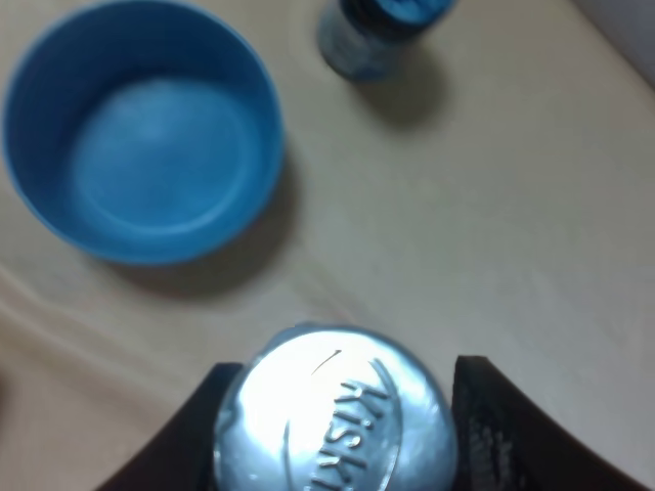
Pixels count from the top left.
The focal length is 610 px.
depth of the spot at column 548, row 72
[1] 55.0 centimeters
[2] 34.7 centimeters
[2] 34.7 centimeters

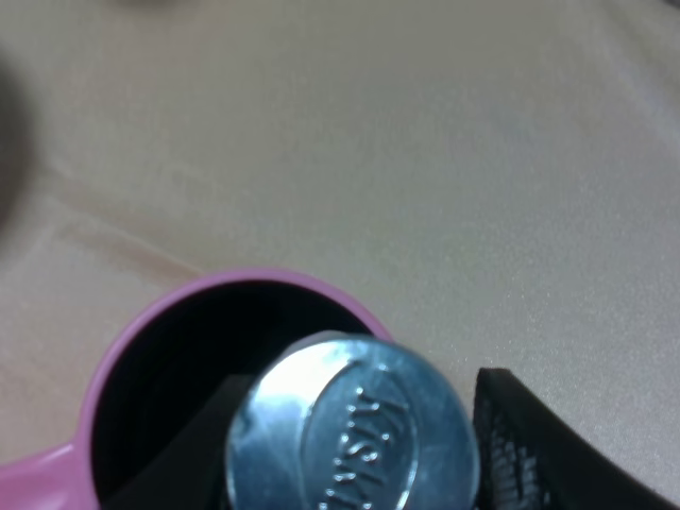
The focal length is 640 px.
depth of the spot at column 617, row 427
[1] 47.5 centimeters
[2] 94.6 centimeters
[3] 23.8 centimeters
[3] 23.8 centimeters

